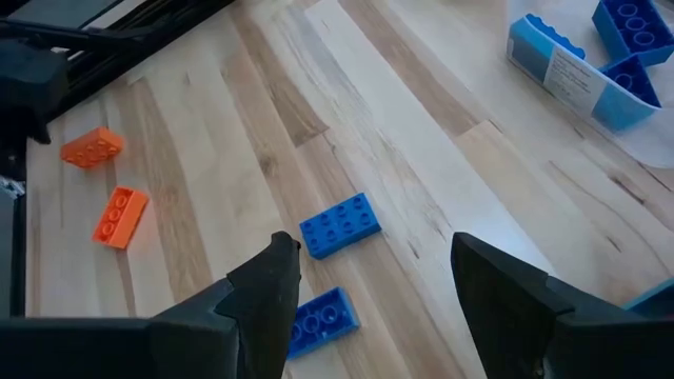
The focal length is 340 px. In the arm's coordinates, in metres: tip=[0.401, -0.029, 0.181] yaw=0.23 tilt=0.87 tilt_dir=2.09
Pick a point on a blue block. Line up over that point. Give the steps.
Blue block: at (344, 224)
Spot straight below the gripper: (430, 316)
Error right in the image ≈ -0.061 m
Error up in the image ≈ 0.073 m
Image right, in the arm's axes = (cos(yaw), sin(yaw)) = (cos(0.23), sin(0.23)) = (0.974, 0.228)
Image up, in the arm's axes = (-sin(yaw), cos(yaw)) = (-0.228, 0.974)
Move = error right × image right + error up × image up = -0.061 × (0.974, 0.228) + 0.073 × (-0.228, 0.974) = (-0.076, 0.057) m
Target = tip + move = (0.401, -0.029) + (-0.076, 0.057) = (0.325, 0.028) m
Length of the move = √((-0.076)² + 0.057²) = 0.095 m
Already lined up (within 0.02 m)? 0.095 ≥ 0.02, so no
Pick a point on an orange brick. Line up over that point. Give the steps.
Orange brick: at (118, 222)
Spot straight below the gripper: (430, 316)
Error right in the image ≈ -0.317 m
Error up in the image ≈ 0.102 m
Image right, in the arm's axes = (cos(yaw), sin(yaw)) = (cos(0.23), sin(0.23)) = (0.974, 0.228)
Image up, in the arm's axes = (-sin(yaw), cos(yaw)) = (-0.228, 0.974)
Move = error right × image right + error up × image up = -0.317 × (0.974, 0.228) + 0.102 × (-0.228, 0.974) = (-0.332, 0.027) m
Target = tip + move = (0.401, -0.029) + (-0.332, 0.027) = (0.069, -0.002) m
Length of the move = √((-0.332)² + 0.027²) = 0.333 m
Already lined up (within 0.02 m)? 0.333 ≥ 0.02, so no
